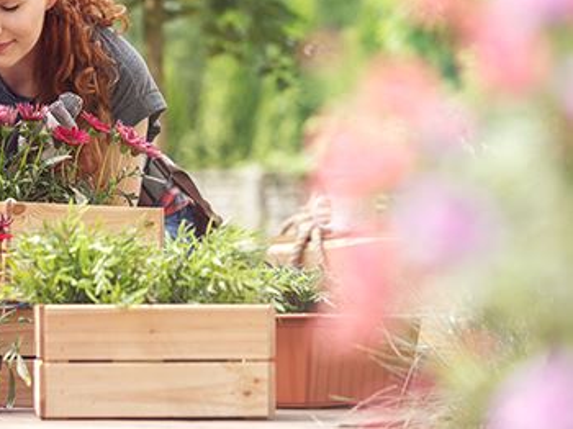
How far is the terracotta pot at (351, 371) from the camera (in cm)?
397.1
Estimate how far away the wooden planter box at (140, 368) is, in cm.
327.7
